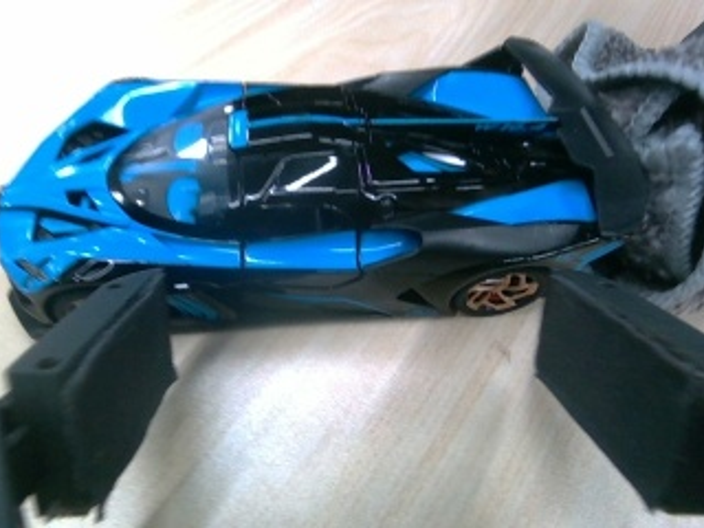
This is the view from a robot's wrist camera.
(1) is the surface at (113, 185) nearer to camera compared to the surface at (595, 436)
Solution: no
(2) Could you estimate how far the surface at (375, 115) is from the camera?
Solution: approx. 11.2 centimeters
(3) How far does the camera sit from the surface at (273, 449)?
Solution: approx. 10.3 centimeters
(4) Estimate the true distance between the surface at (47, 267) and the surface at (344, 155).
Solution: approx. 6.9 centimeters
(5) How far does the surface at (344, 155) lie from the point of view of this shot?
Solution: approx. 10.7 centimeters
